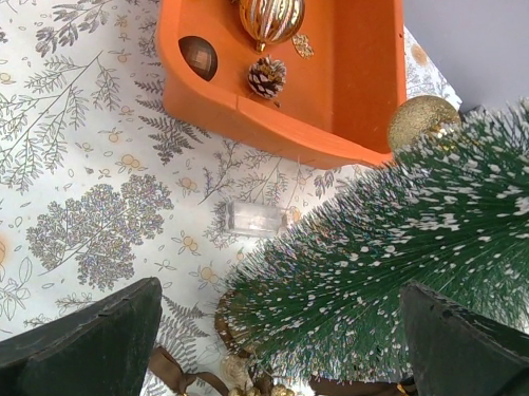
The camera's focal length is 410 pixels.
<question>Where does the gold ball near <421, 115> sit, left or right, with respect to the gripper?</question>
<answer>My answer: right.</answer>
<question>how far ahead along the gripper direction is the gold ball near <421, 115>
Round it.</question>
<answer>10 cm more.</answer>
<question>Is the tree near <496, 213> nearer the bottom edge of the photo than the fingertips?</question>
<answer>No.</answer>
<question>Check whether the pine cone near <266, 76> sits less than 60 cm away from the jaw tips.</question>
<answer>yes</answer>
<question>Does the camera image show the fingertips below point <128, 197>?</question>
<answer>Yes.</answer>
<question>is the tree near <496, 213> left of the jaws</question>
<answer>no</answer>
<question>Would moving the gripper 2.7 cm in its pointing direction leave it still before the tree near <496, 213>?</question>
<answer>no</answer>
